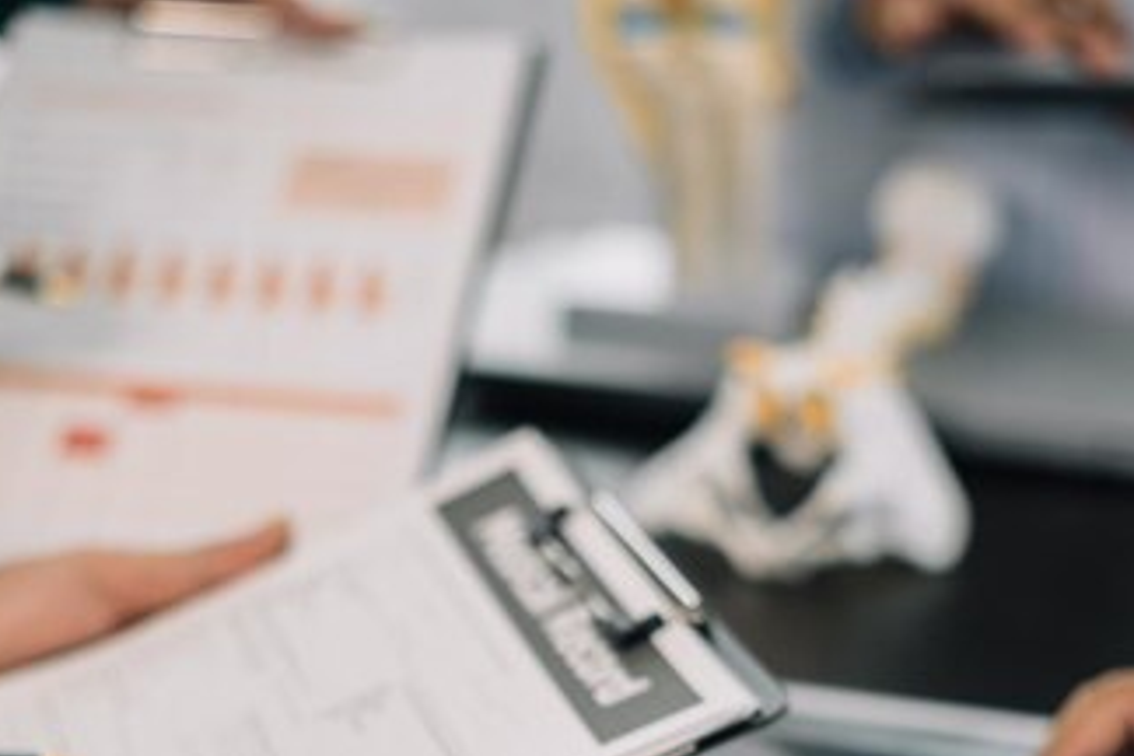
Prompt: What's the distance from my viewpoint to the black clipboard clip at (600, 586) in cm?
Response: 93.9 cm

